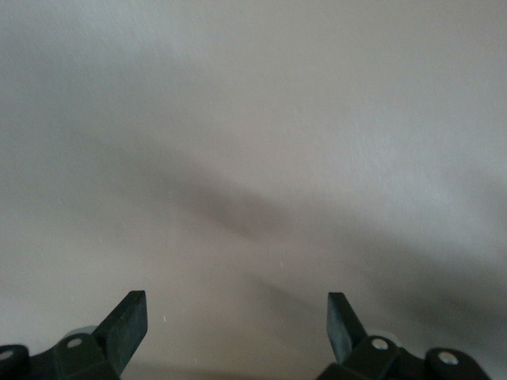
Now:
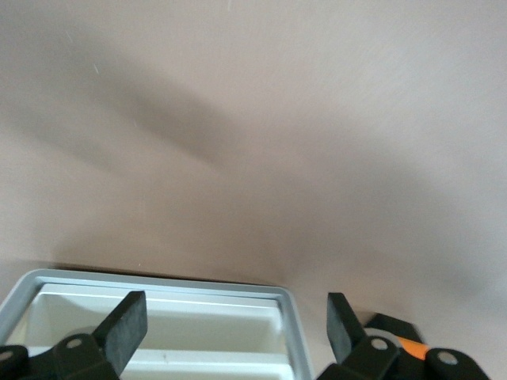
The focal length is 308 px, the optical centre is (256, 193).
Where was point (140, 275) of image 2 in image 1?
out of view
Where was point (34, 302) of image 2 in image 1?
out of view
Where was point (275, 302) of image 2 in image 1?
out of view
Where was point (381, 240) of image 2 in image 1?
out of view
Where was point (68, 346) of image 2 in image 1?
on the gripper
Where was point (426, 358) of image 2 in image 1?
on the gripper
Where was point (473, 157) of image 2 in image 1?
out of view
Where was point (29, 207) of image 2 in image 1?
out of view
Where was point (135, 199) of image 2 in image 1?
out of view
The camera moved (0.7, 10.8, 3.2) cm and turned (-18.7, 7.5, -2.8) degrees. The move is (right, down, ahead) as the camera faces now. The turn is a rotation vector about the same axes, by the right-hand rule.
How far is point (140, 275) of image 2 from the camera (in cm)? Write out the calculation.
Same point in image 1: out of view, so can't triangulate
Depth ~ 34.9 cm
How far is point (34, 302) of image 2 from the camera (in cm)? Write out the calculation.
Same point in image 1: out of view, so can't triangulate
Depth ~ 29.7 cm
